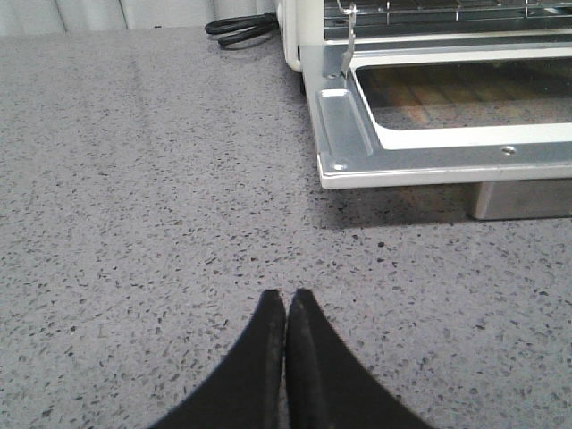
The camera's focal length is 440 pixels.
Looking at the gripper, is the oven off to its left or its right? right
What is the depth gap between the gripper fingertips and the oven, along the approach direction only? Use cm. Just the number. 23.8
